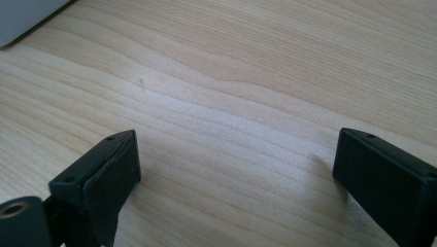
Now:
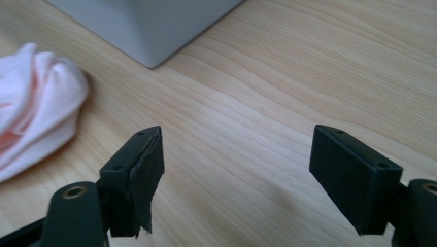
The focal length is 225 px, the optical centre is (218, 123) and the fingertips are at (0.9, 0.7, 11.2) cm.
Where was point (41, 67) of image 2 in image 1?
out of view
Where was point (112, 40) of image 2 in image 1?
out of view
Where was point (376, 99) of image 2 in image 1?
[272, 53]
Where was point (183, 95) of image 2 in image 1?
[43, 76]
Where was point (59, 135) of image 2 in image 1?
out of view
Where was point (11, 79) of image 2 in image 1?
out of view
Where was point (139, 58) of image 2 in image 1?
out of view
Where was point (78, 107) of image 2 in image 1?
out of view
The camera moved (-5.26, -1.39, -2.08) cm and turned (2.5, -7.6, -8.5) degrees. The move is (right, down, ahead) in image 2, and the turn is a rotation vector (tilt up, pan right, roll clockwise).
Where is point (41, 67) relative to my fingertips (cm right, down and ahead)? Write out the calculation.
In image 1: out of view, so can't triangulate
Depth ~ 14.0 cm
Right of the camera = (x - centre x) * depth / focal length = (41 - 218) * 14.0 / 225 = -11.0 cm
Down from the camera = (y - centre y) * depth / focal length = (67 - 123) * 14.0 / 225 = -3.5 cm
Offset = (right, down, depth) - fingertips = (-11.0, -3.5, 14.0) - (0.9, 0.7, 11.2) = (-11.9, -4.2, 2.8) cm
Between the fingers? no
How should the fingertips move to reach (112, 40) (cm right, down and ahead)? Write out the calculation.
In image 1: out of view, so can't triangulate
Depth ~ 17.8 cm
Right of the camera = (x - centre x) * depth / focal length = (112 - 218) * 17.8 / 225 = -8.4 cm
Down from the camera = (y - centre y) * depth / focal length = (40 - 123) * 17.8 / 225 = -6.6 cm
Offset = (right, down, depth) - fingertips = (-8.4, -6.6, 17.8) - (0.9, 0.7, 11.2) = (-9.3, -7.3, 6.6) cm
Between the fingers? no
